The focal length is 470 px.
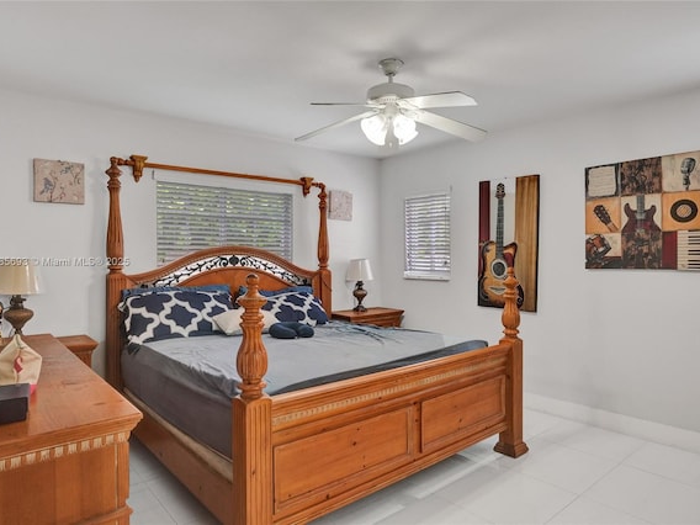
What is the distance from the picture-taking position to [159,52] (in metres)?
2.72

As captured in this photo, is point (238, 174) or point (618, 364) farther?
point (238, 174)

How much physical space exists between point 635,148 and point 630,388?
1817 mm

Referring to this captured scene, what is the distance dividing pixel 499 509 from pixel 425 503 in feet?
1.29

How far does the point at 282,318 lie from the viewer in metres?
4.02

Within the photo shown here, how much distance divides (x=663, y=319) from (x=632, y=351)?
33cm

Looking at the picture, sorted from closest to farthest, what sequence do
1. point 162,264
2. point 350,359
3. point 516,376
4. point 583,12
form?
point 583,12 → point 350,359 → point 516,376 → point 162,264

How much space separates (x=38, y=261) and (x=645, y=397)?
4557 mm

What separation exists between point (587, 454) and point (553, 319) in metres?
1.16

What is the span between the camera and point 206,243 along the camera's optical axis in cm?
428

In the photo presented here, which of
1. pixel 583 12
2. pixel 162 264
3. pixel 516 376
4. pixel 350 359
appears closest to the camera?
pixel 583 12

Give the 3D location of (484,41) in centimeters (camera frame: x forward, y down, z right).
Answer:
(253, -120, 73)

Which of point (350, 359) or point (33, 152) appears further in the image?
point (33, 152)

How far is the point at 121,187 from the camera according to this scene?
151 inches

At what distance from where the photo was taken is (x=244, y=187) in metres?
4.51

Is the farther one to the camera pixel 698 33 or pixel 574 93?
pixel 574 93

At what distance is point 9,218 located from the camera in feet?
11.1

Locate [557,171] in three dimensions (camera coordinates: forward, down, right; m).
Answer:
(3.95, -0.77, 1.77)

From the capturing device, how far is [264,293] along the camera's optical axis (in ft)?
14.5

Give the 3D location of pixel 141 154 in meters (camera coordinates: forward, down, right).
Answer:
(3.93, -0.89, -1.72)

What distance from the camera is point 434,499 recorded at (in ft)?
8.55

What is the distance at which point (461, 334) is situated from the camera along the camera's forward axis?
4.72m

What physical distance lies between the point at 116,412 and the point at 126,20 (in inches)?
75.4
